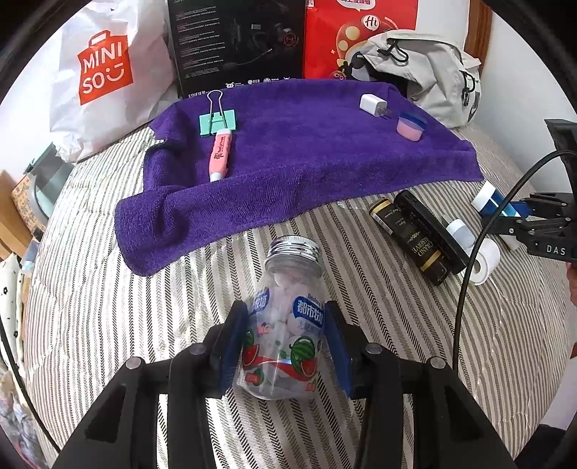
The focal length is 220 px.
- i need the depth for the surface at x=454, y=364
Give it in cm.
= 9.8
- What's the distance to the surface at x=218, y=364 from the camera position (cm)?
= 6.5
- What's the range from the camera to the surface at x=188, y=104 (cm)?
= 22.0
- How much distance separates the camera from the surface at x=290, y=294 (cm)?
= 9.2
- Compute the depth of the surface at x=318, y=220 in camera coordinates. Give it in cm.
= 15.9
- From where this photo was taken, how far away is the surface at x=388, y=142 (cm)?
= 21.6
- Tell me the distance from the viewpoint to the surface at x=136, y=320. Give it in cm.
= 11.9
- In the actual world, the surface at x=388, y=142 is how far from the surface at x=318, y=220 (cm)?
= 15.2
